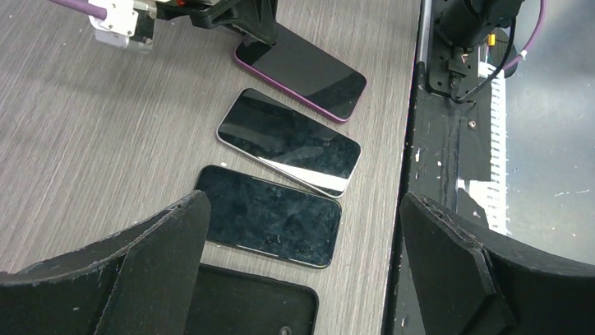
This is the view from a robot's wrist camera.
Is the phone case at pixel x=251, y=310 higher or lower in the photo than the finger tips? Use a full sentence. In the photo, the phone case at pixel x=251, y=310 appears lower than the finger tips.
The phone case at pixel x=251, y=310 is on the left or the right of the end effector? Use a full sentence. To bring the tool in line with the phone case at pixel x=251, y=310, nudge it left.
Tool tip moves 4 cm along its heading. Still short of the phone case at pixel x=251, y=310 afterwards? no
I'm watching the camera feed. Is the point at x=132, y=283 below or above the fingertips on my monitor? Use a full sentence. The point at x=132, y=283 appears below the fingertips in the 2D image.
